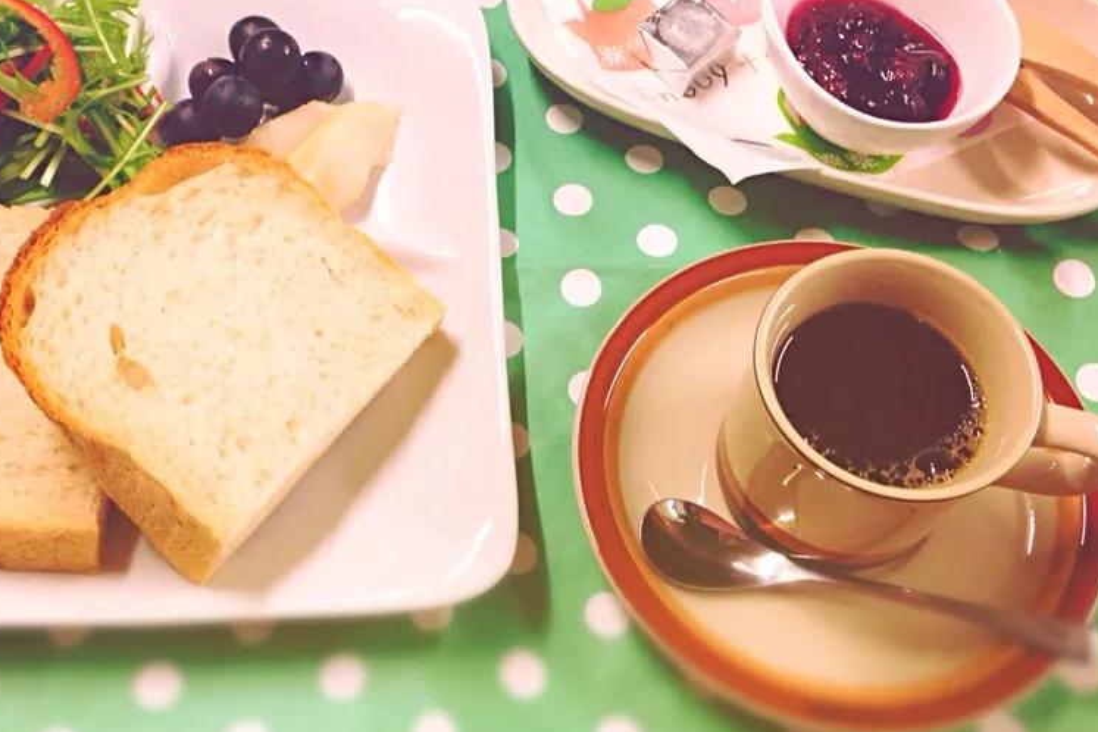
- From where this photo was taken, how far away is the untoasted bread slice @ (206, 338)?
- 40.0 centimetres
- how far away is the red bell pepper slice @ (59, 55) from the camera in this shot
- 44.8 centimetres
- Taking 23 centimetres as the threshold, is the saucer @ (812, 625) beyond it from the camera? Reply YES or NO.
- YES
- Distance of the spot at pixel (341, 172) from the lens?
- 43.7 centimetres
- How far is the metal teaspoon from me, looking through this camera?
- 36.3 centimetres
